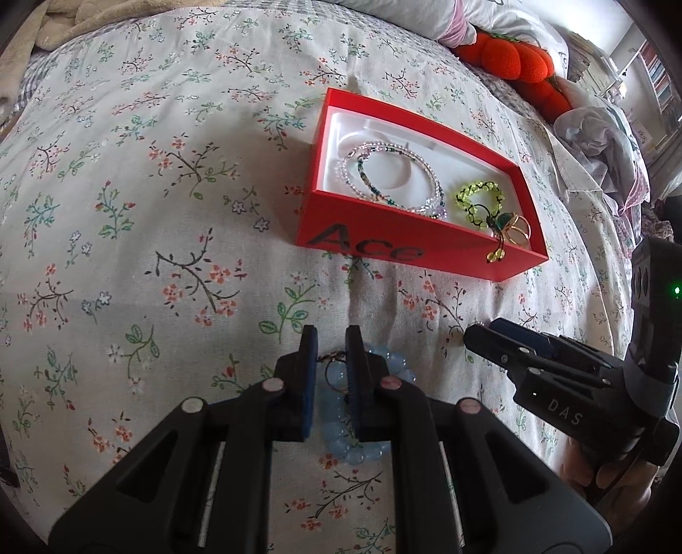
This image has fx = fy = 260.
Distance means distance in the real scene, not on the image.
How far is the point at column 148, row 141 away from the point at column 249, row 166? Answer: I get 9.3cm.
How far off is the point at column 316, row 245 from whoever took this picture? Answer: Approximately 15.9cm.
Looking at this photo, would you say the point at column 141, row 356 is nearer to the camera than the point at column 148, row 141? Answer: yes
